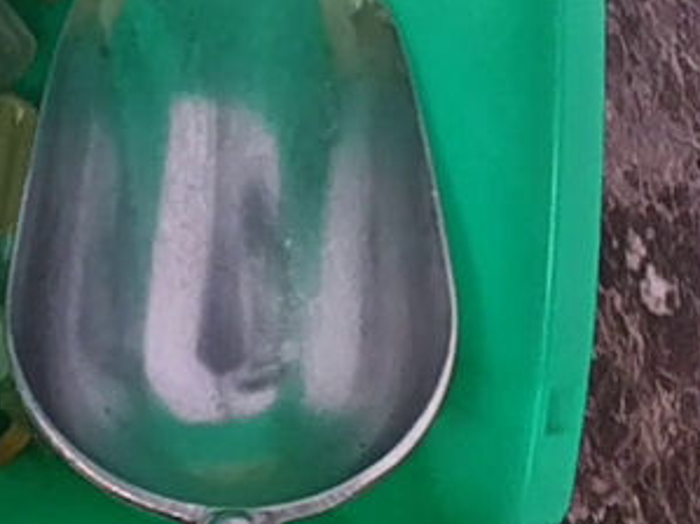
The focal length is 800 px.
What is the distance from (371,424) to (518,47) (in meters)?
0.057

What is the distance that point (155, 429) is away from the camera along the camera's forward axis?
96 millimetres

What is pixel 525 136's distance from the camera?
111 millimetres

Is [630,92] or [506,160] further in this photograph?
[630,92]

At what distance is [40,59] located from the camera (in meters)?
0.142

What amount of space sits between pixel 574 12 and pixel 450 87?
27 millimetres

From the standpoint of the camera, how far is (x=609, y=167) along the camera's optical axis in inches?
8.33

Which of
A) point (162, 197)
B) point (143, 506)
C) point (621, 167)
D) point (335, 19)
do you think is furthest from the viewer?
point (621, 167)

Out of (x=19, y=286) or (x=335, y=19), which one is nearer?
(x=19, y=286)

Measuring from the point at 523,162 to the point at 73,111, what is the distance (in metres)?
0.065

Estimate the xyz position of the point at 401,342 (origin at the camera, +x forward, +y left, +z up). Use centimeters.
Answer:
(10.6, -0.7, -1.1)

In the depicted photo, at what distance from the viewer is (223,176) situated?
11.2cm

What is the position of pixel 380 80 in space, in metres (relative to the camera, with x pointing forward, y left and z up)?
(0.126, -0.005, 0.029)

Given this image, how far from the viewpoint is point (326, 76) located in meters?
0.124

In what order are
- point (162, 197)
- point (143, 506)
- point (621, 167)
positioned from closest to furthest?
1. point (143, 506)
2. point (162, 197)
3. point (621, 167)

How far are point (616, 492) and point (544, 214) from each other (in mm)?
138

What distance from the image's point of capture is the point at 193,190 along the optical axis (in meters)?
0.110

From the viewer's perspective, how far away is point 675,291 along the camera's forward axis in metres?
0.222

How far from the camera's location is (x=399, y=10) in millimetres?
142

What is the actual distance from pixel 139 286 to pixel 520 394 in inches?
2.11

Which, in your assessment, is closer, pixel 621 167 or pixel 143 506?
pixel 143 506

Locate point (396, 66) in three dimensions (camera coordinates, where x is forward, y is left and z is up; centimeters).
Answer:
(12.9, -0.8, 3.2)
